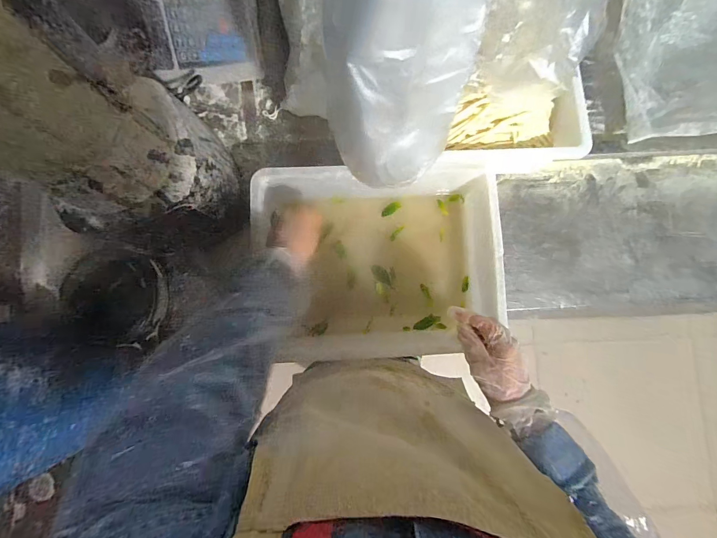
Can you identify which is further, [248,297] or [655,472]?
[655,472]

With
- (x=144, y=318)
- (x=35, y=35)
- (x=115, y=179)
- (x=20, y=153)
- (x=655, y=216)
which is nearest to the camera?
(x=35, y=35)

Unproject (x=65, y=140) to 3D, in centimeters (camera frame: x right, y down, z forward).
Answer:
(-23.4, -10.4, 28.9)

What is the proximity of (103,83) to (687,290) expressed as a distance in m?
0.868

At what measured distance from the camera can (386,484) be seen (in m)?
0.234

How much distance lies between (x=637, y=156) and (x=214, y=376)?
2.410 ft

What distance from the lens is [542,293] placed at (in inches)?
23.60

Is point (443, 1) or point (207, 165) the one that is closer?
point (443, 1)

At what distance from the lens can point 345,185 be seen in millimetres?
515

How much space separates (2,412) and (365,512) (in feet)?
1.432

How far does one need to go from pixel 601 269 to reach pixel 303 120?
578 mm

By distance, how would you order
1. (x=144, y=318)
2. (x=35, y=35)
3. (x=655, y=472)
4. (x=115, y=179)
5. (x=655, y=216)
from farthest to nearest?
1. (x=655, y=472)
2. (x=655, y=216)
3. (x=144, y=318)
4. (x=115, y=179)
5. (x=35, y=35)

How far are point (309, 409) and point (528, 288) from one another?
44.4 cm

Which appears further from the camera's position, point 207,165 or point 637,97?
point 637,97

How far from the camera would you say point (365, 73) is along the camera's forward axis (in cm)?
28.4

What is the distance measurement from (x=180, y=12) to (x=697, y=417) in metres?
1.880

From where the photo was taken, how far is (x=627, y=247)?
1.972 feet

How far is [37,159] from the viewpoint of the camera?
288mm

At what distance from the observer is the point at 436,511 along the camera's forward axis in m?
0.221

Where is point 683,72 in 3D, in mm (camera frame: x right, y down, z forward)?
(553, -334, 571)

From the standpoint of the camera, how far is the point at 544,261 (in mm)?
607

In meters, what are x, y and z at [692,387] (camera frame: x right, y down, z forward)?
(1.282, 0.454, 1.316)

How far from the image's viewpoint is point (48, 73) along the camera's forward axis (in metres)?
0.253
